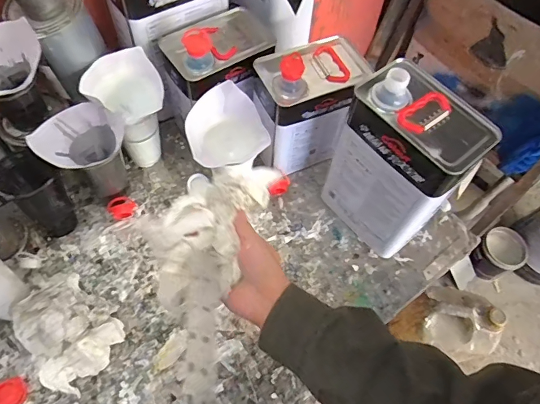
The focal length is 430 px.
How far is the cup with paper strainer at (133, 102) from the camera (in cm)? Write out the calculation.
Endpoints: (89, 66), (160, 157)
Actual size: about 18.9 cm
Size in pixels = sqrt((160 - 89)^2 + (157 - 66)^2) = 115 px
Depth = focal length * actual size / size in pixels = 430 * 18.9 / 115 = 70.7 cm
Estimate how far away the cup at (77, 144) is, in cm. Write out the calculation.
Endpoints: (37, 127), (127, 187)
Actual size: about 16.5 cm
Size in pixels = sqrt((127 - 37)^2 + (187 - 127)^2) = 108 px
Depth = focal length * actual size / size in pixels = 430 * 16.5 / 108 = 65.7 cm
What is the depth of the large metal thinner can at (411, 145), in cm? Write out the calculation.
Endpoints: (449, 89), (337, 215)
Actual size: about 25.3 cm
Size in pixels = sqrt((449 - 337)^2 + (215 - 89)^2) = 169 px
Depth = focal length * actual size / size in pixels = 430 * 25.3 / 169 = 64.4 cm
